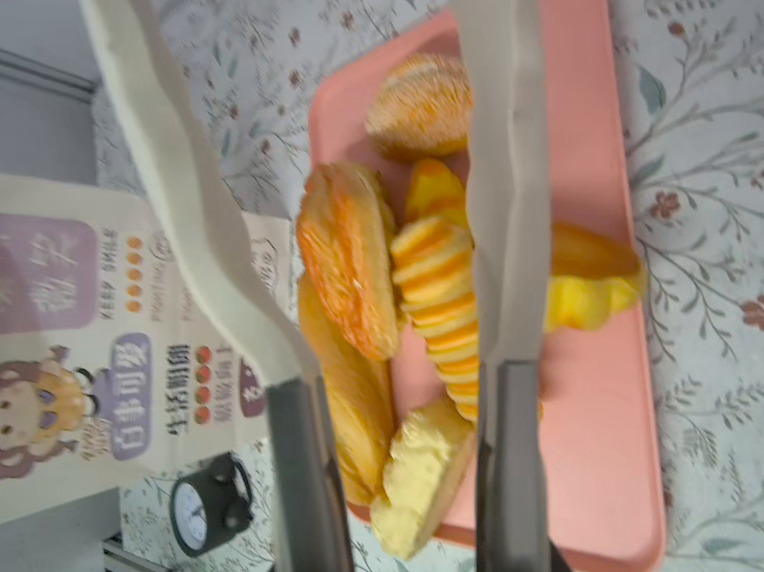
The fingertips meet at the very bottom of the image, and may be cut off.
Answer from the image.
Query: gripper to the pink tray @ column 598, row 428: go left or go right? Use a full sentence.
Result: With the gripper as reference, the pink tray @ column 598, row 428 sits to the right.
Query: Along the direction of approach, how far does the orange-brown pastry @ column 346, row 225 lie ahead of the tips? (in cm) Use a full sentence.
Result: For the fingertips to be even with the orange-brown pastry @ column 346, row 225, the arm must advance 17.8 centimetres.
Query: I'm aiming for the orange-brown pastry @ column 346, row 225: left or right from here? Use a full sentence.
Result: In this image, the orange-brown pastry @ column 346, row 225 sits on the gripper's left.
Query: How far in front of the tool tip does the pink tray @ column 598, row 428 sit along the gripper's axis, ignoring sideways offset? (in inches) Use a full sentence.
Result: In the gripper's forward direction, the gap from the tips to the pink tray @ column 598, row 428 measures 5.9 inches.
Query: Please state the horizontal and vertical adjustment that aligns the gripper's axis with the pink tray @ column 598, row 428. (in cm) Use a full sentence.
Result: The alignment correction needed for the pink tray @ column 598, row 428 in the gripper's own frame is 11.7 centimetres to the right and 10.9 centimetres down.
